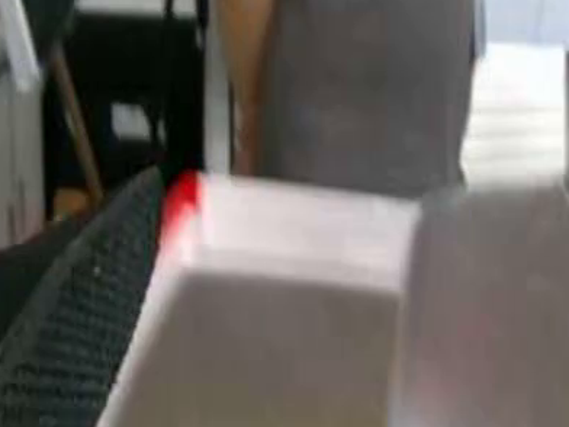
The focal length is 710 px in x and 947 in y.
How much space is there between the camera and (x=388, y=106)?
945 mm

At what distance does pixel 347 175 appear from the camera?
96.9 cm

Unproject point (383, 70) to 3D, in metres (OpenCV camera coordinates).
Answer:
(0.134, -0.144, 0.931)

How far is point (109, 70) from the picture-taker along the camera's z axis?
2443 mm

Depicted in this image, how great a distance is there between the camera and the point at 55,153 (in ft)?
8.152

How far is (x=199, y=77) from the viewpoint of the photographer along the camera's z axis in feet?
8.092

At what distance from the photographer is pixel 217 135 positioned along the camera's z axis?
97.61 inches

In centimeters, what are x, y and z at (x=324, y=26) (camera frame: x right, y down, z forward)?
(5.4, -18.5, 92.4)

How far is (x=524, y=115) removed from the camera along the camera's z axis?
1940 millimetres

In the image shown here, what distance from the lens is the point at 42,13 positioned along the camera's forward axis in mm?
1115

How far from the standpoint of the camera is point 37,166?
2.359m
